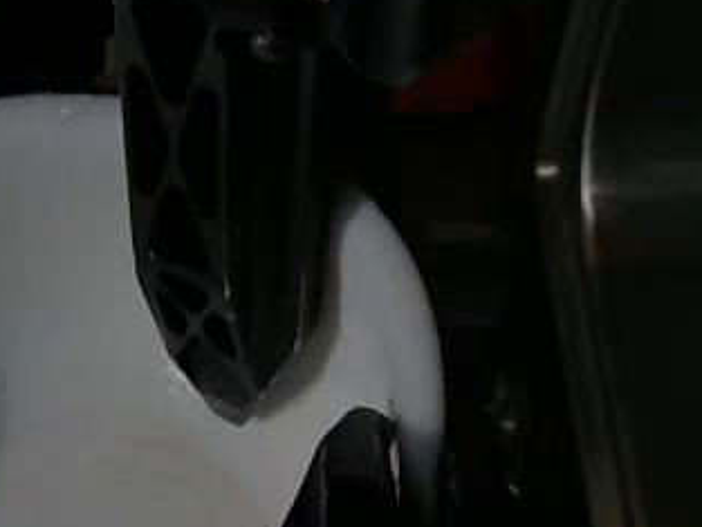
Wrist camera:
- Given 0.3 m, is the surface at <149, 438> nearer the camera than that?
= yep
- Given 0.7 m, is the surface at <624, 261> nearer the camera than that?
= yep
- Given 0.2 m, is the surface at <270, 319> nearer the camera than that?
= yep
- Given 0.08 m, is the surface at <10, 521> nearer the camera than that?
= nope
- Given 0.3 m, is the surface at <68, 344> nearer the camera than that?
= yep
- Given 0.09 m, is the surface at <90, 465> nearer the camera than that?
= nope
